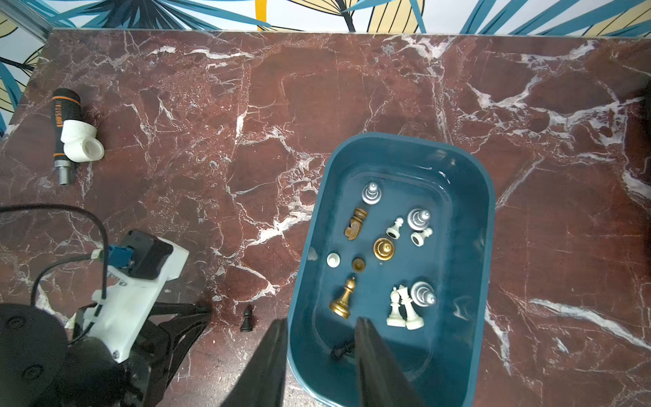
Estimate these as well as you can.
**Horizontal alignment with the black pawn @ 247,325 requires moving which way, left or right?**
Left.

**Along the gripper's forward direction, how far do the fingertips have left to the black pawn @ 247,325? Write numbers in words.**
Twelve centimetres.

